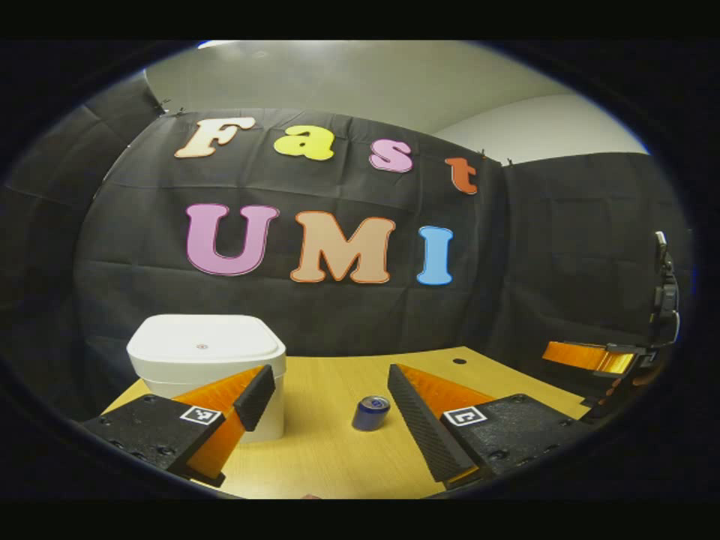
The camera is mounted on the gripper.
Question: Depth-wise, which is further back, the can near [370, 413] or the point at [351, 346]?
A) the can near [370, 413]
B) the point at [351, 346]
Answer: B) the point at [351, 346]

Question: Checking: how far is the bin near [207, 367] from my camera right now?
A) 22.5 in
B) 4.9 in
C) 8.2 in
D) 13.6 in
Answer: C) 8.2 in

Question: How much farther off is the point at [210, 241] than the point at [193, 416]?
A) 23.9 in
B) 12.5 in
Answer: A) 23.9 in

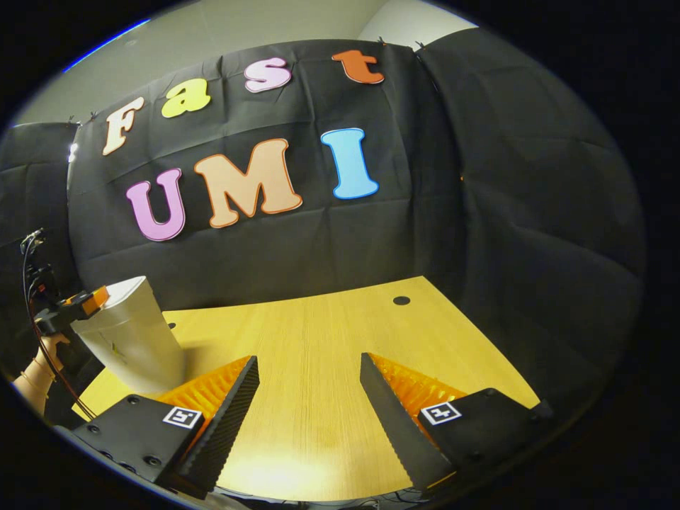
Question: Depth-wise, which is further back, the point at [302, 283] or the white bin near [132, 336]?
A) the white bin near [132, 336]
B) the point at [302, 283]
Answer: B) the point at [302, 283]

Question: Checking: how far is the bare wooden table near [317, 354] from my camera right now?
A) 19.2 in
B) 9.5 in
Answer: A) 19.2 in

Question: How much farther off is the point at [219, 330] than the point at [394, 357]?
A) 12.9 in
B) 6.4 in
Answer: B) 6.4 in

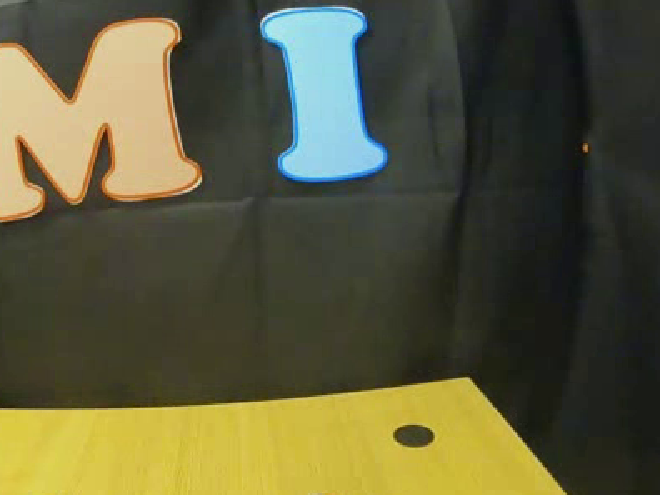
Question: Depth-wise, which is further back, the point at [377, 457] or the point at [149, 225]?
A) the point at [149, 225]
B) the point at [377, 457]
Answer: A) the point at [149, 225]

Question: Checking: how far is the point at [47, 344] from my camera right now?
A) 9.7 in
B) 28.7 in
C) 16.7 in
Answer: B) 28.7 in

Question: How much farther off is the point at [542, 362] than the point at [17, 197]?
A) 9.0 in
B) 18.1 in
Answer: A) 9.0 in

